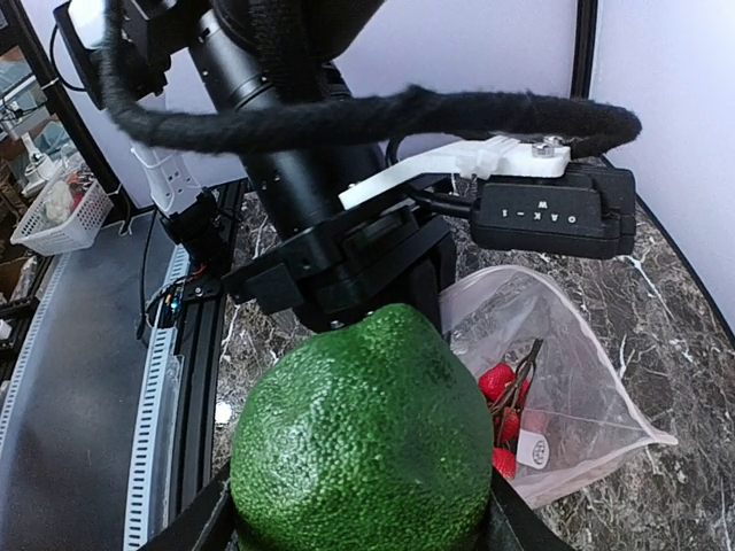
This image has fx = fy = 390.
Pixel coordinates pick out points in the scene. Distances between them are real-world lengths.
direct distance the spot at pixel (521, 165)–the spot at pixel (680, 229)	24 inches
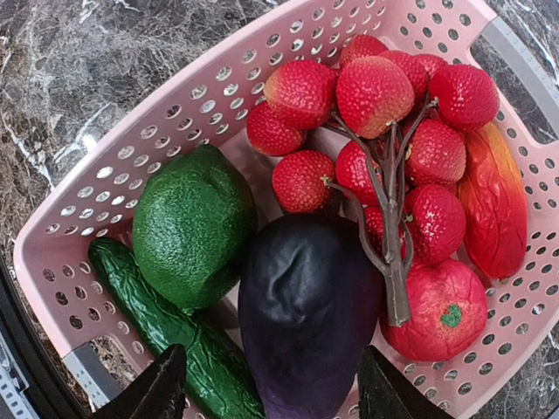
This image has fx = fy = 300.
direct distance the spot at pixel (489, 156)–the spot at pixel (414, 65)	3 inches
